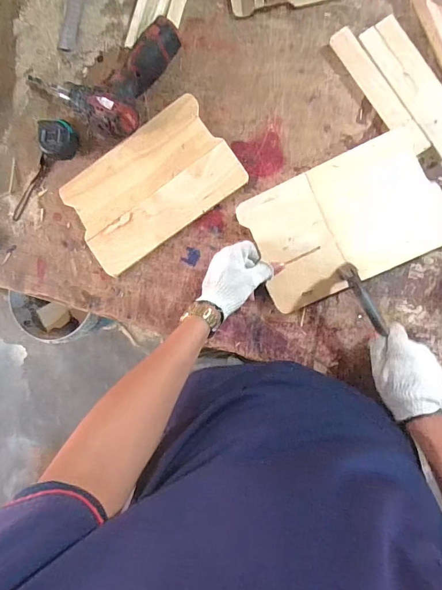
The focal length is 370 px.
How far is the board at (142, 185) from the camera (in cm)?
62.5
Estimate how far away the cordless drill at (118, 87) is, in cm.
59.5
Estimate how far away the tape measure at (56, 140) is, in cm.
63.4
